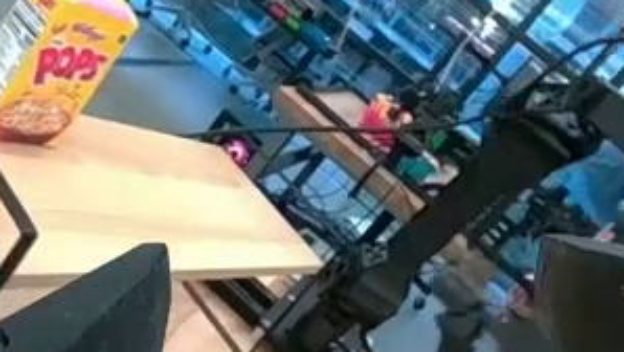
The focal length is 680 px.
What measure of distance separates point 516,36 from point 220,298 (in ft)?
9.78

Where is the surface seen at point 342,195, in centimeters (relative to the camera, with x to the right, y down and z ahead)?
(11.0, 7.2, 254.2)

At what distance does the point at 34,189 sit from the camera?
1.531ft

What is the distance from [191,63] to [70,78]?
3371mm

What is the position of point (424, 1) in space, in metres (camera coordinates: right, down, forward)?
(0.576, -0.906, 3.497)

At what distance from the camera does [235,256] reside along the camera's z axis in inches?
24.34

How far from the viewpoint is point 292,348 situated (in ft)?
2.78

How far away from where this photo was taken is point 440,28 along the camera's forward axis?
351.2 centimetres

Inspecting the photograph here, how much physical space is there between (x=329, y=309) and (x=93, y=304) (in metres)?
0.74

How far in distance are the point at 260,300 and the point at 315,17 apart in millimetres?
2779

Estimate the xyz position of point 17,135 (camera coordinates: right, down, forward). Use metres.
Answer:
(-0.216, -0.030, 0.489)

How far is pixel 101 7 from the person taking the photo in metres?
0.46

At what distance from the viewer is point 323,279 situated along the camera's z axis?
0.83 meters

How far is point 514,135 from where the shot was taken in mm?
656

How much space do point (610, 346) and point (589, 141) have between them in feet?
1.87

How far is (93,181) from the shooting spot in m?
0.54

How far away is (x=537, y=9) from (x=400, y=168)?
154.3 centimetres

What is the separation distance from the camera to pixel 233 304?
0.90m

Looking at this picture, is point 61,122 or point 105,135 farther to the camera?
point 105,135
